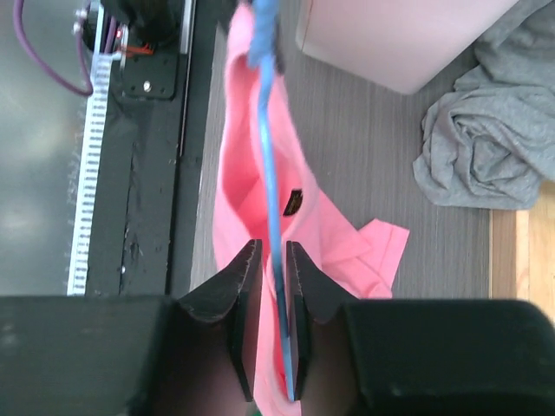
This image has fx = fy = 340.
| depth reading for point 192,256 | 460 millimetres |
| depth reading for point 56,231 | 446 millimetres |
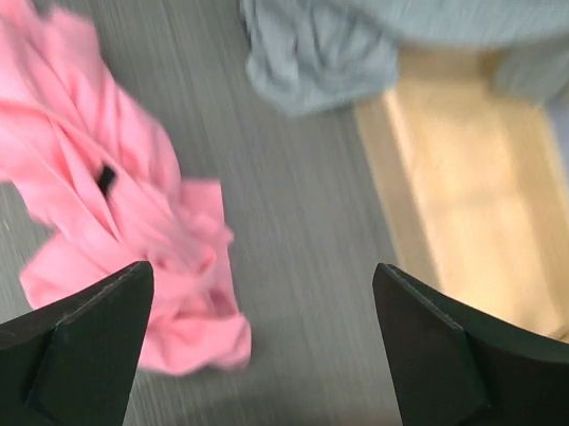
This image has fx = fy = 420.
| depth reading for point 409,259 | 448 millimetres |
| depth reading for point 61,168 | 284 millimetres |
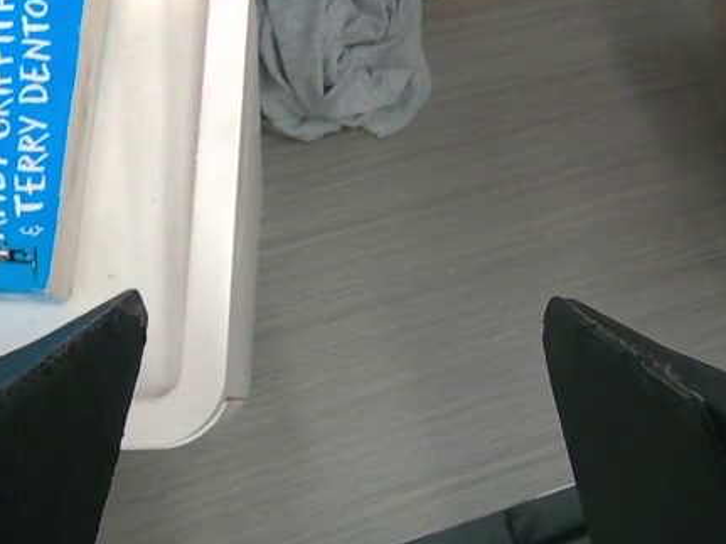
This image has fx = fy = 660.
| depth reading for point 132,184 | 242 millimetres |
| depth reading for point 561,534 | 492 millimetres |
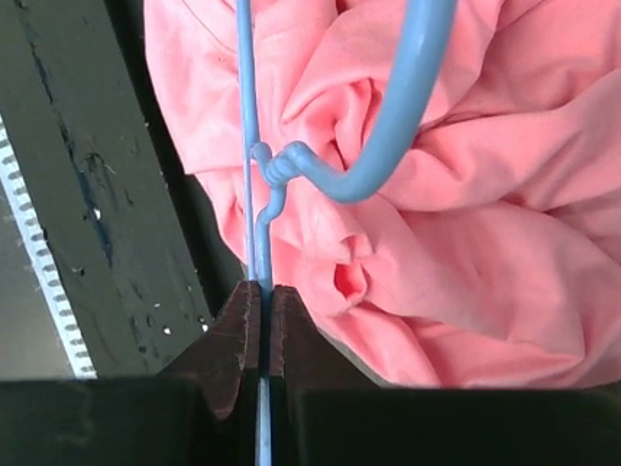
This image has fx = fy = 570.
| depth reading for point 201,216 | 339 millimetres |
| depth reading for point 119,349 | 373 millimetres |
